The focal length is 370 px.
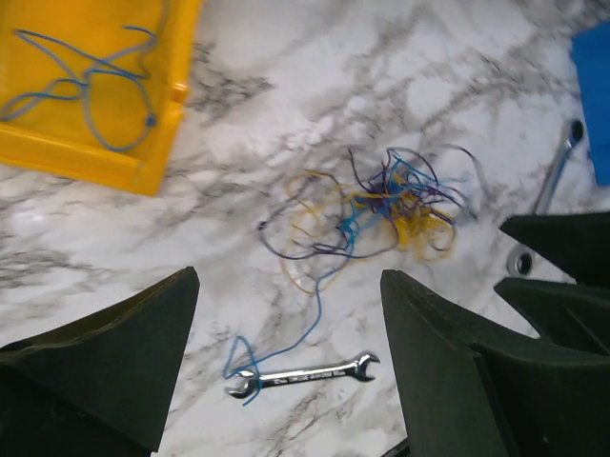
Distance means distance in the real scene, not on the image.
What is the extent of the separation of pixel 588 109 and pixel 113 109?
578mm

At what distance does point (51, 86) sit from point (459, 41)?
1.276 feet

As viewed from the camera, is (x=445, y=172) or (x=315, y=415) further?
(x=445, y=172)

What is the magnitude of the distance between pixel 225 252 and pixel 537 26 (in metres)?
0.473

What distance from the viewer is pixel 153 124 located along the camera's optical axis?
0.872 ft

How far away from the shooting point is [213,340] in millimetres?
301

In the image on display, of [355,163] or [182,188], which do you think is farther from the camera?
[355,163]

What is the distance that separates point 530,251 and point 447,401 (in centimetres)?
44.2

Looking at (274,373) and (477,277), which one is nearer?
(274,373)

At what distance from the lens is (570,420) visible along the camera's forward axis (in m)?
0.050

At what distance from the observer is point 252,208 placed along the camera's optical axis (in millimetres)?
311

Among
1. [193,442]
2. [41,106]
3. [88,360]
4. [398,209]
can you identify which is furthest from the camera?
[398,209]

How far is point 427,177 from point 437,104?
79 millimetres

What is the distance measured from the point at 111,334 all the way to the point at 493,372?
7.8cm

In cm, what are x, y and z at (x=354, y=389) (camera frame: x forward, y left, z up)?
(36.2, -4.5, -15.3)

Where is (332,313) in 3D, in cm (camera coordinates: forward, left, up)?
(34.9, -2.3, -7.5)

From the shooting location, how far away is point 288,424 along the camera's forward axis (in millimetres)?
333

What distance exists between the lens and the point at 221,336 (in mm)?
304

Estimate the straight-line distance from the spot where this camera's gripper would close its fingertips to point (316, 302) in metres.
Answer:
0.197

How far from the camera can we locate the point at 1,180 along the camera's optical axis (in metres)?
0.238

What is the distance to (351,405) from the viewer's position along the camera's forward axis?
14.24 inches

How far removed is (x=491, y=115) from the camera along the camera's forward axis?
0.430 meters

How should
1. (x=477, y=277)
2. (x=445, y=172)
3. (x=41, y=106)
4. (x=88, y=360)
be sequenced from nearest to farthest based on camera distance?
(x=88, y=360)
(x=41, y=106)
(x=445, y=172)
(x=477, y=277)

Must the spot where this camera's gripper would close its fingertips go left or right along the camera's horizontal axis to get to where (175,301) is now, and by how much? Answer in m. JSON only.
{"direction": "left", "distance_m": 0.036}

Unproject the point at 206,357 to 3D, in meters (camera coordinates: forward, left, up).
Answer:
(0.299, 0.081, -0.100)

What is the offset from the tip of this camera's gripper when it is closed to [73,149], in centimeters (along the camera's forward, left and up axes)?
(6.7, 13.0, 6.7)

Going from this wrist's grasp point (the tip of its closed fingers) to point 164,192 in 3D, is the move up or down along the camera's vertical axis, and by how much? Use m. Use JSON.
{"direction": "up", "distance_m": 0.049}
